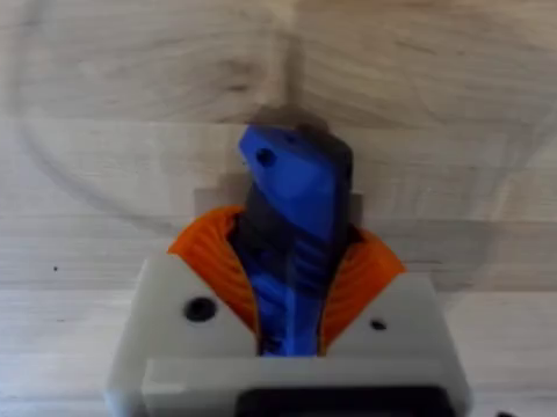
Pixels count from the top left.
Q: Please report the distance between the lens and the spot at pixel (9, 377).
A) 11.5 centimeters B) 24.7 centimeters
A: B) 24.7 centimeters
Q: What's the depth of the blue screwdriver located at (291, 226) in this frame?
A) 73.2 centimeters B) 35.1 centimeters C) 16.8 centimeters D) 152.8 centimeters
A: C) 16.8 centimeters
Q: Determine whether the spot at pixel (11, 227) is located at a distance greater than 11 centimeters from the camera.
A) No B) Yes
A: B) Yes
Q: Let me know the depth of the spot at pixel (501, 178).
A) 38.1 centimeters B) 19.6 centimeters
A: B) 19.6 centimeters
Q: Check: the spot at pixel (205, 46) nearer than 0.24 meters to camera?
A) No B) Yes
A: B) Yes
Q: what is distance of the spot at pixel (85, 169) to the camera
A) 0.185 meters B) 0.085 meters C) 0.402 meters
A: A) 0.185 meters
